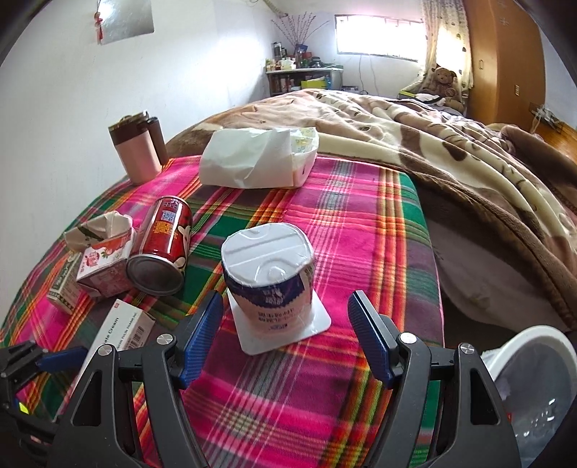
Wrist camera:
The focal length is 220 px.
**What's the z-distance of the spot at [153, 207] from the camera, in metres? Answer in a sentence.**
From the viewpoint of this photo, the spot at [153, 207] is 0.183 m away.

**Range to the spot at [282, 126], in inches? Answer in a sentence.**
The spot at [282, 126] is at a depth of 25.1 in.

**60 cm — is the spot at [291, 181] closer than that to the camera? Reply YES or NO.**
YES.

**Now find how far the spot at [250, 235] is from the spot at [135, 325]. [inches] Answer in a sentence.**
The direct distance between the spot at [135, 325] and the spot at [250, 235] works out to 4.3 in.

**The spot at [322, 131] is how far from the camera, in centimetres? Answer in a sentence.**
The depth of the spot at [322, 131] is 59.6 cm.

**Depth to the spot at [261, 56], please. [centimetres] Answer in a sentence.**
The spot at [261, 56] lies at roughly 168.8 cm from the camera.

